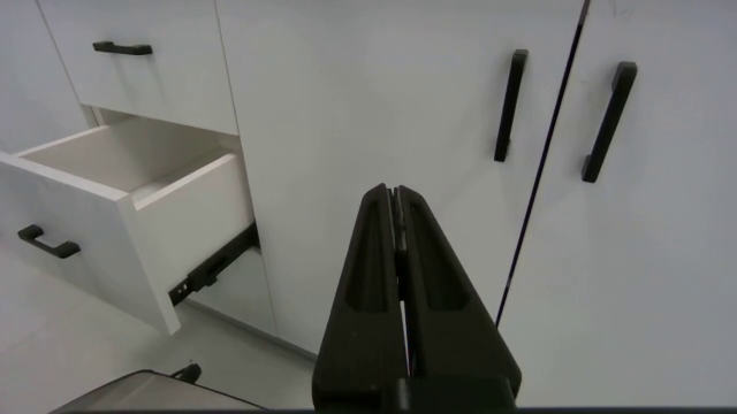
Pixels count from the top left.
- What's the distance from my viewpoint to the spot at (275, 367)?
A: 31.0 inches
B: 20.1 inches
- A: 31.0 inches
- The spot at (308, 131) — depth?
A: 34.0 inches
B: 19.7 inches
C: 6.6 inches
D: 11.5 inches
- B: 19.7 inches
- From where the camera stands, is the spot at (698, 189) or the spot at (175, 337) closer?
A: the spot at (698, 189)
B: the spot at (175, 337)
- A: the spot at (698, 189)
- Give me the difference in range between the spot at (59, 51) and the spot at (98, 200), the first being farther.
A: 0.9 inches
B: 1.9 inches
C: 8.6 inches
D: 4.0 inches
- C: 8.6 inches
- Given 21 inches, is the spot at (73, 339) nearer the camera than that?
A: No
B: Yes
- A: No
